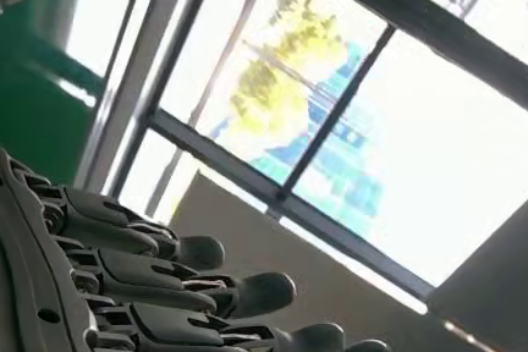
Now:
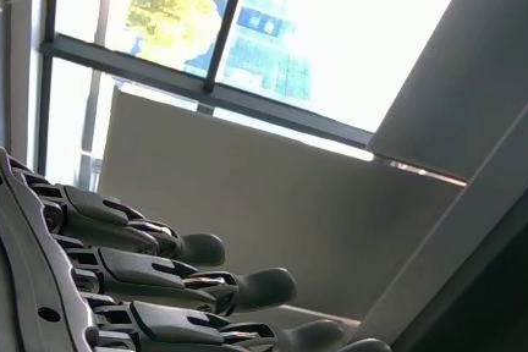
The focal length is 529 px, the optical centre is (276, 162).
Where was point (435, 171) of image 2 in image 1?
[487, 344]
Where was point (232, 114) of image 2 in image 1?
[296, 226]
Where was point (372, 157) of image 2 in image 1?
[425, 310]
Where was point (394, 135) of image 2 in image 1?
[456, 295]
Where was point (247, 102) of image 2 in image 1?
[313, 218]
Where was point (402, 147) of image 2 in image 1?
[460, 308]
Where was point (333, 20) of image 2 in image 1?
[420, 164]
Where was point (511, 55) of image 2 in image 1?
out of view
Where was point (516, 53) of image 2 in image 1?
out of view
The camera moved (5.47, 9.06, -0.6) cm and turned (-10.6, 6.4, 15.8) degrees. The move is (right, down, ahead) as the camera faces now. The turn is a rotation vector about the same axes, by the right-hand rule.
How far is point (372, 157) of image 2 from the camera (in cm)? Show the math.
In image 1: (425, 310)
Lens distortion: small
Corrected for the turn = (425, 310) rotated by (10.6, -6.4, -15.8) degrees = (380, 172)
Shift in y = 172 - 157 = 15 px
Pixels from centre = 172 - 162 = 10 px
Depth = (focal length * move down - pixels from centre * move ahead) / shift = (529 * 9.06 - 10 * (-0.6)) / 15 = (4792.74 - (-6)) / 15 = 4798.74 / 15 = 319.9 cm
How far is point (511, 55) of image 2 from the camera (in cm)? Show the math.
In image 1: out of view, so can't triangulate
Depth ~ 268.2 cm
